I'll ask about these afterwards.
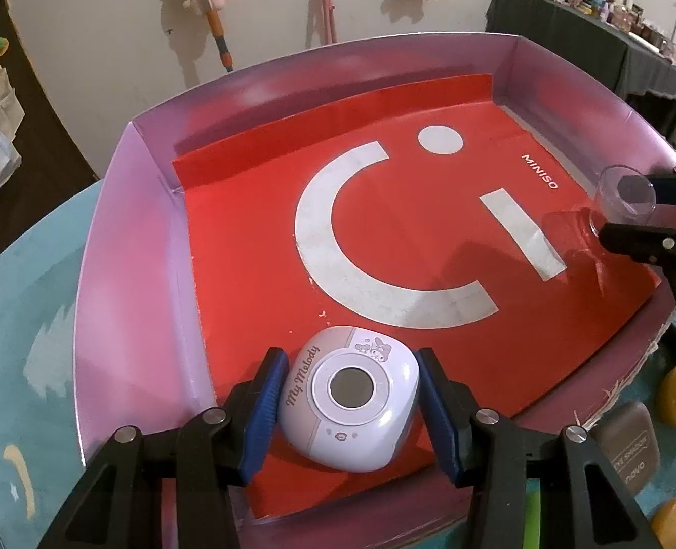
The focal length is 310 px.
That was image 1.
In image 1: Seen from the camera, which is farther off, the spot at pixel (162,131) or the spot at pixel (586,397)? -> the spot at pixel (162,131)
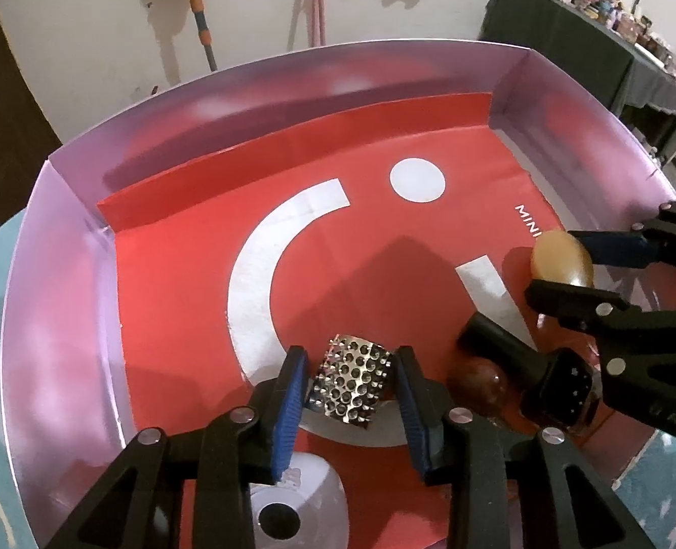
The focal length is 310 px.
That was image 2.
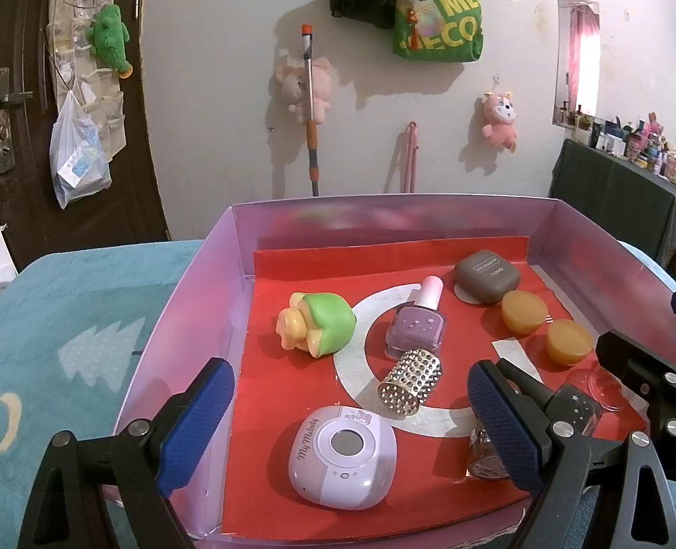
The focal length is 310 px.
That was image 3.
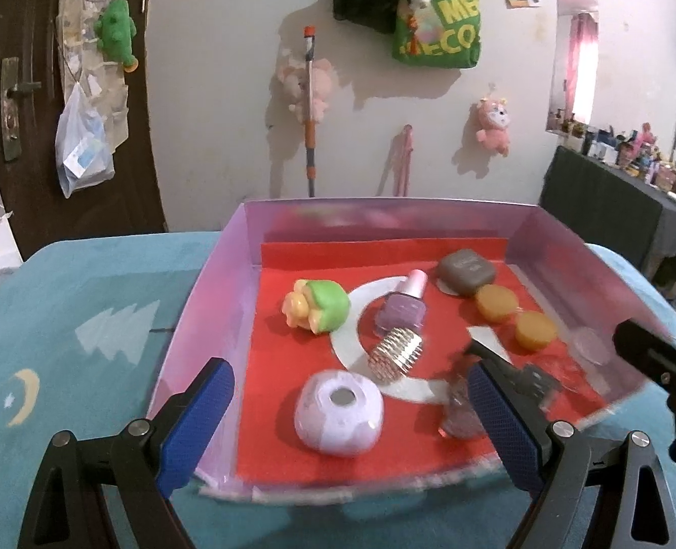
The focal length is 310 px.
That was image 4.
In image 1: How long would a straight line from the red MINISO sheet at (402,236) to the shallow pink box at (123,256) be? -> 13.6 centimeters
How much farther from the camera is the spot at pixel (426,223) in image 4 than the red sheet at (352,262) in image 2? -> 14.7 centimeters
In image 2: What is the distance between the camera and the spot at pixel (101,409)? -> 10.0 centimeters
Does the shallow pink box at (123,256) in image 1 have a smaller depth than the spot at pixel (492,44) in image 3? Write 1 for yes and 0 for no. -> 1
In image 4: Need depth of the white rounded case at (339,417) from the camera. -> 14.4 centimeters
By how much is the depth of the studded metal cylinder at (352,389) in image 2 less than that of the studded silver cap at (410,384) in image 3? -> 4.6 centimeters
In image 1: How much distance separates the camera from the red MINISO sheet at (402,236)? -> 16.1 centimeters
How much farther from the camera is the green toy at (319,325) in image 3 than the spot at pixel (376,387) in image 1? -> 8.6 centimeters
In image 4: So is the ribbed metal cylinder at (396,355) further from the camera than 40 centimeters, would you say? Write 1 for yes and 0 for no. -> 0
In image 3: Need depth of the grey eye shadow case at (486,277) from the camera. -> 22.6 centimeters
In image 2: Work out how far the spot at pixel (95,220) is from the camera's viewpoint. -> 14.0 centimeters
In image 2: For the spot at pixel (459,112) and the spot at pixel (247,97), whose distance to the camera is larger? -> the spot at pixel (459,112)
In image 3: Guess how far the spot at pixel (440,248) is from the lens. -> 25.9 centimeters
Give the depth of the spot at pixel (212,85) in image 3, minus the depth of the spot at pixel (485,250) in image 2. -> 80.4 centimeters
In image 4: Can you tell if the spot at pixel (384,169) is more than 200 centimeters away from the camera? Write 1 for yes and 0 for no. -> 0
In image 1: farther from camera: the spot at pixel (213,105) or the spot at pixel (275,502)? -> the spot at pixel (213,105)
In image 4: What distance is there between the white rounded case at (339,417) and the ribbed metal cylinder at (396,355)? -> 5.9 centimeters
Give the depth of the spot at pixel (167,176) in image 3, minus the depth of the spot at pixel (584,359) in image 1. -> 103.2 centimeters
